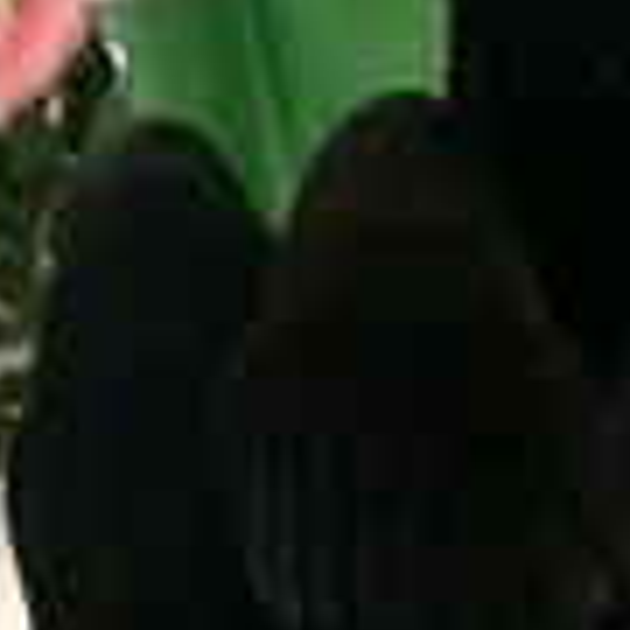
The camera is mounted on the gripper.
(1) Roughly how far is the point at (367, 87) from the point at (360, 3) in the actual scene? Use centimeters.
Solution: 9 centimeters
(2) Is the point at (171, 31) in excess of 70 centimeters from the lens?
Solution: Yes
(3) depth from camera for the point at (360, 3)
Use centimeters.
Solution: 143 centimeters
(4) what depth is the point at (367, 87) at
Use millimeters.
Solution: 1450 millimeters
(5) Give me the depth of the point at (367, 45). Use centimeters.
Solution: 144 centimeters
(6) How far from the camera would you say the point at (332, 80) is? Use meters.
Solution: 1.48 meters
